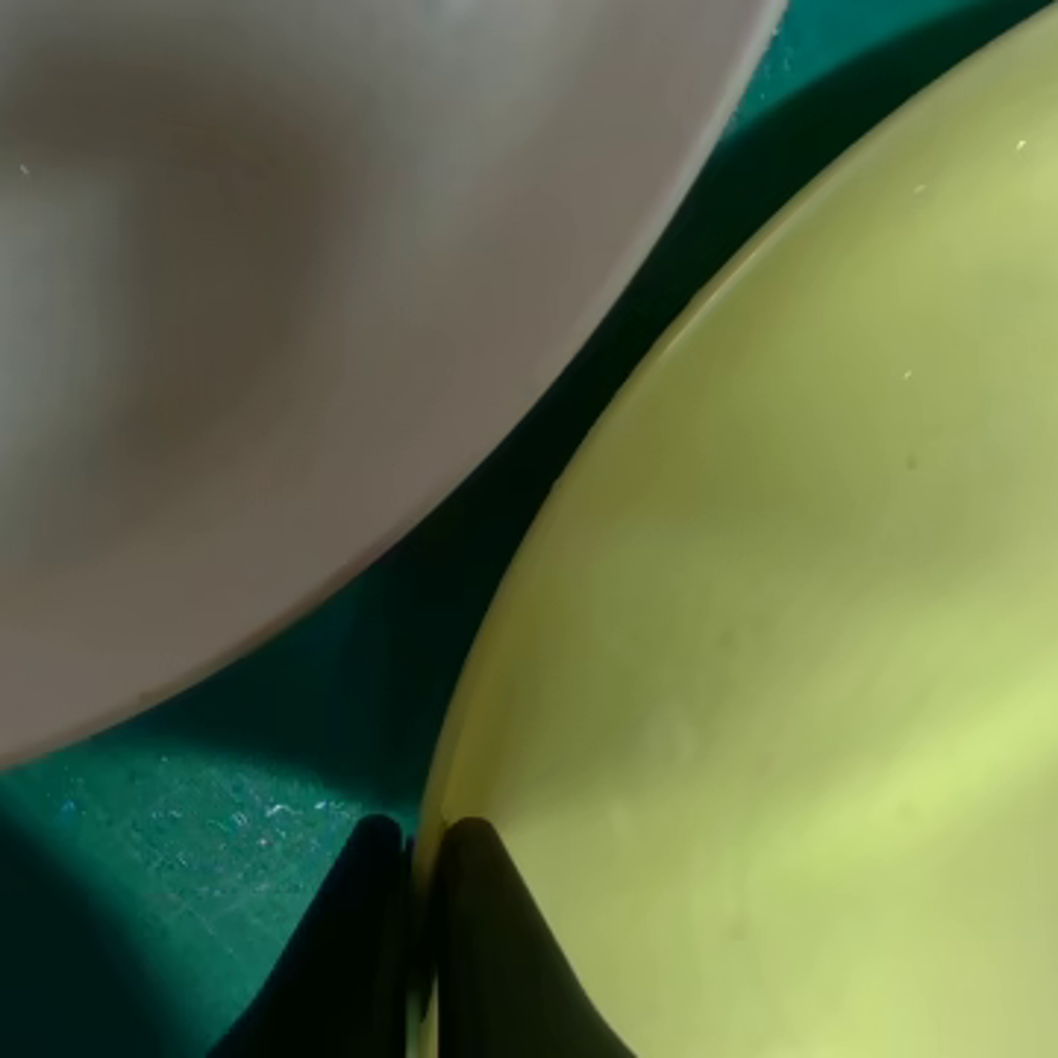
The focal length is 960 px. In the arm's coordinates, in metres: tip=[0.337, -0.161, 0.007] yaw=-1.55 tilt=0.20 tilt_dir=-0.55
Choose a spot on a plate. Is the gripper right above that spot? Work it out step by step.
Plate: at (897, 750)
Where the gripper would land: (402, 808)
Offset right in the image: about 0.056 m
Offset up in the image: about 0.006 m
Image right, in the arm's axes = (cos(yaw), sin(yaw)) = (cos(-1.55), sin(-1.55)) = (0.021, -1.000)
Image up, in the arm's axes = (-sin(yaw), cos(yaw)) = (1.000, 0.021)
Move = offset right * image right + offset up * image up = 0.056 * (0.021, -1.000) + 0.006 * (1.000, 0.021) = (0.007, -0.056) m
Target = tip + move = (0.337, -0.161) + (0.007, -0.056) = (0.344, -0.217) m
Distance to move = sqrt(0.007^2 + (-0.056)^2) = 0.056 m
Lined up (within 0.02 m)? 0.056 >= 0.02, so no
